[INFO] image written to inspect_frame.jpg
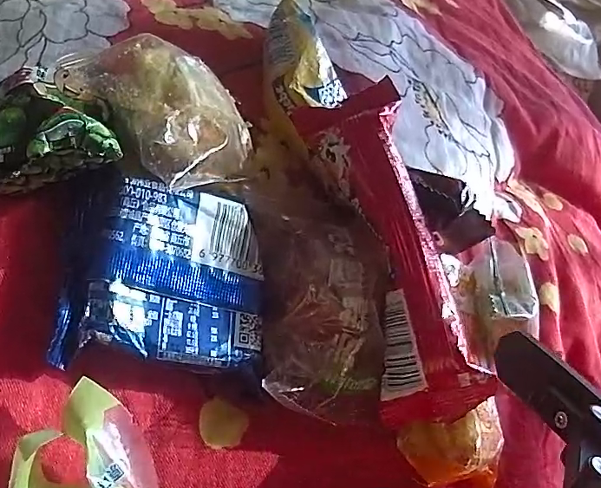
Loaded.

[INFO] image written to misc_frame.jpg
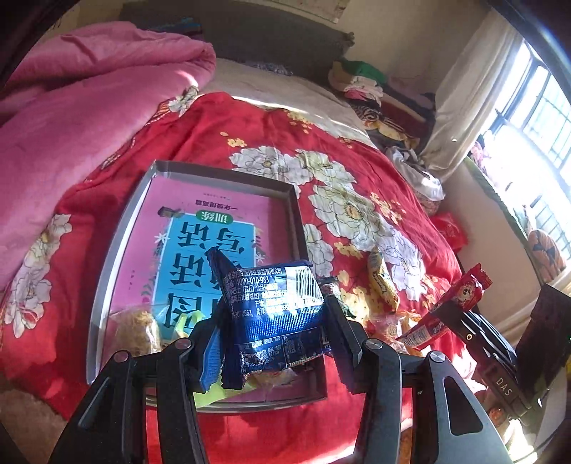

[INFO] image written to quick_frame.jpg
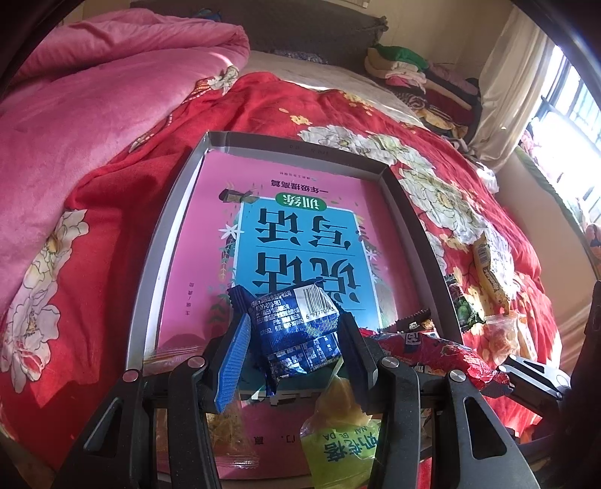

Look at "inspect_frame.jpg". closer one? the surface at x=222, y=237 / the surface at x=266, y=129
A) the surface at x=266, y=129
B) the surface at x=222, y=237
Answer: B
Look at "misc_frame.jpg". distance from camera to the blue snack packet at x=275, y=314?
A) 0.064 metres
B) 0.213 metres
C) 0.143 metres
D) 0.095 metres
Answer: D
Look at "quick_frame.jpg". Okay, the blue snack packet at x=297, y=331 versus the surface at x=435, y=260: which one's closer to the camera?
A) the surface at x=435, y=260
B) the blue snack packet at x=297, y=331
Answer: B
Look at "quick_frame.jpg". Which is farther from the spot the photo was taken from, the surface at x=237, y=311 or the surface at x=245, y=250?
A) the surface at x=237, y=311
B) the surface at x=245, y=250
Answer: B
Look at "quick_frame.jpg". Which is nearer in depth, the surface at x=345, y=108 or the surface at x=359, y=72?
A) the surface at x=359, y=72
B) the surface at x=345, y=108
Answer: B
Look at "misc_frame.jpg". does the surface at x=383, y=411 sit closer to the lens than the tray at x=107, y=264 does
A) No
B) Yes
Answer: B
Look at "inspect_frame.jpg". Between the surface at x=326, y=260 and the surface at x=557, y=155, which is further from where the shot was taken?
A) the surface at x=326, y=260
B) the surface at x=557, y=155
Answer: B
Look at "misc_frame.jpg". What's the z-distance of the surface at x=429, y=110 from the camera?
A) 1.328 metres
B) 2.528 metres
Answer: A
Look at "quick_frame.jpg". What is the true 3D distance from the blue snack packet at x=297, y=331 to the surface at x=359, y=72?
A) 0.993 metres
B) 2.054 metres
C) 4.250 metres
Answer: B
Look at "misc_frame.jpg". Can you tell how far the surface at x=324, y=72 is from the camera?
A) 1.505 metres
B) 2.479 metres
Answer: A
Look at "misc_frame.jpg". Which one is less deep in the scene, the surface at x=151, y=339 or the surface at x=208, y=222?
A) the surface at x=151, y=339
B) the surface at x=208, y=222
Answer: A
